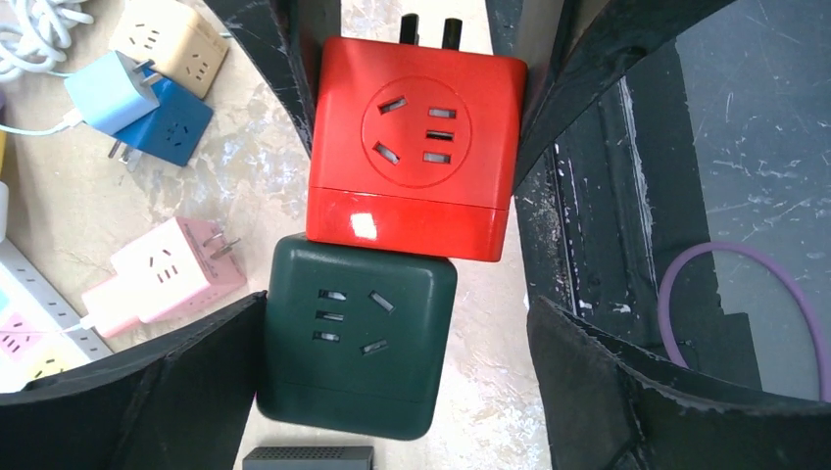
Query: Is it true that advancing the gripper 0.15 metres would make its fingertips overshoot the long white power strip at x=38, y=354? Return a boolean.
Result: True
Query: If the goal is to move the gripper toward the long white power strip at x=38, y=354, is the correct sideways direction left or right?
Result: Left.
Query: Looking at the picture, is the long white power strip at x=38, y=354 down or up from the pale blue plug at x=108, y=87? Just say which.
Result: Down.
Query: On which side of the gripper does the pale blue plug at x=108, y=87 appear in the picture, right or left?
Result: Left.
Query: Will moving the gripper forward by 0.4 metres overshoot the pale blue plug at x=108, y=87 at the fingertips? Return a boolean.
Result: True
